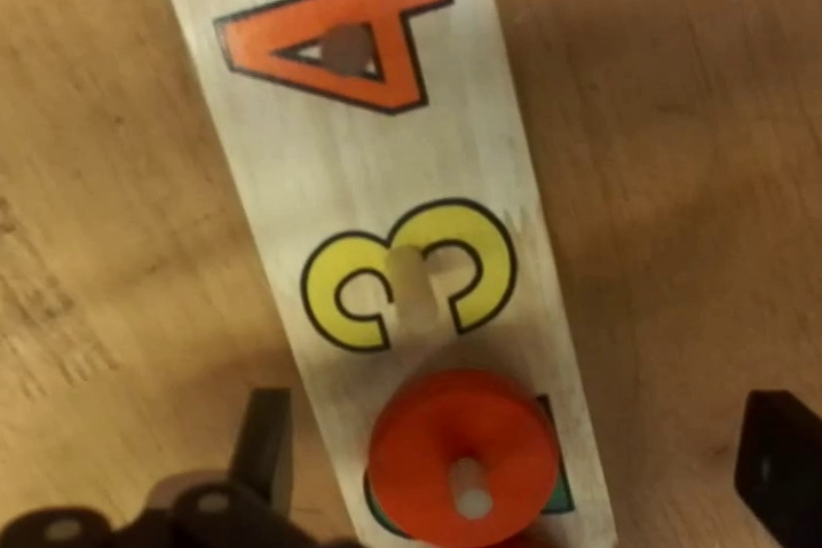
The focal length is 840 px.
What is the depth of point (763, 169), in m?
0.17
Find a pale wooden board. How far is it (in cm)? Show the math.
Pixel: (379, 163)
Edges: (264, 270), (541, 207)
Apparent span = √((541 - 264)² + (270 - 207)²) = 284 px
Physical span ≈ 5.7 cm
Depth = focal length × physical span / apparent span = 840 × 5.7 / 284 = 16.9 cm
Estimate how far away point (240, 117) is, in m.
0.16
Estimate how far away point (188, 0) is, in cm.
15.3
